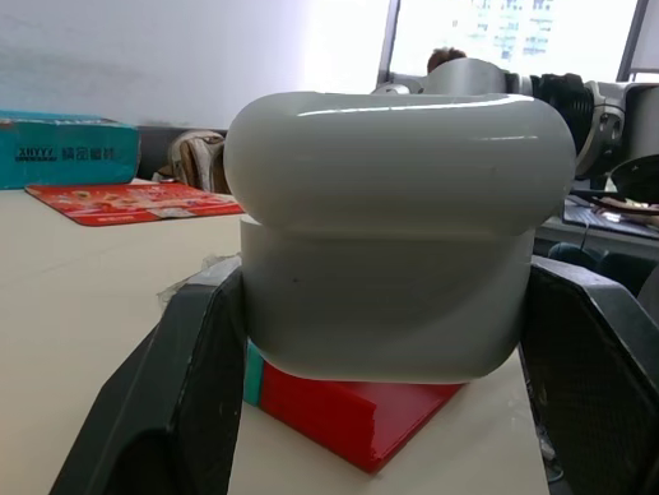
Q1. Could you estimate how far the case @ (395,250) is from the camera?
(A) 0.044 m
(B) 0.024 m
(C) 0.083 m
(D) 0.013 m
A1. (C) 0.083 m

Q2. If you stretched a string from the spot at pixel (108,152) straight to the case @ (395,250), how long would it be?
(A) 0.821 m
(B) 3.668 m
(C) 0.388 m
(D) 1.735 m
A2. (A) 0.821 m

Q3. How far back from the lens is the spot at pixel (231,376)?
(A) 0.010 m
(B) 0.082 m
(C) 0.020 m
(D) 0.041 m
A3. (B) 0.082 m

